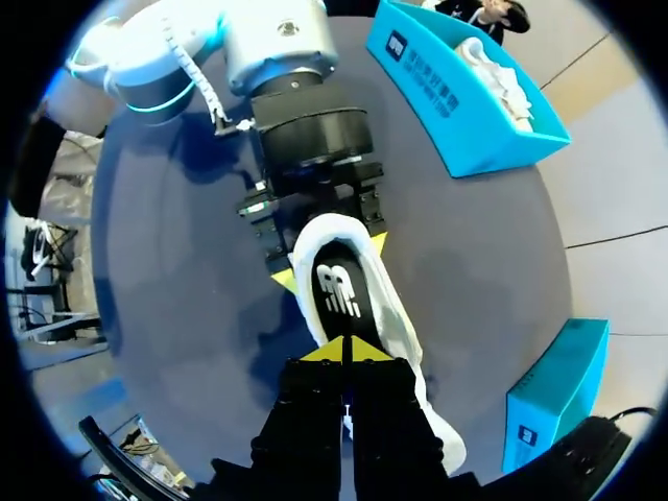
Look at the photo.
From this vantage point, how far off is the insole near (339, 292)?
21.4 cm
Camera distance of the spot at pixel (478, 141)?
22.0 cm
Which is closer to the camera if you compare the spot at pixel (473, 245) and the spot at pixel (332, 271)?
the spot at pixel (332, 271)
